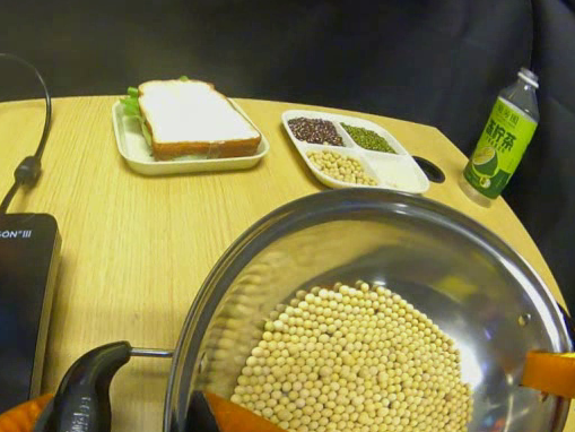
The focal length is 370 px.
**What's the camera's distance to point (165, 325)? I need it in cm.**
around 19.8 cm

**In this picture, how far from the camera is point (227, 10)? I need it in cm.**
around 44.7 cm

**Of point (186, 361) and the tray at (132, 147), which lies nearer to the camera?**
point (186, 361)

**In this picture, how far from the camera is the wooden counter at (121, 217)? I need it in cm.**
around 25.2 cm

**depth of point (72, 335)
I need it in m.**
around 0.170 m

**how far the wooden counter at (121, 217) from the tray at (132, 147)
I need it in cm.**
around 10.1 cm

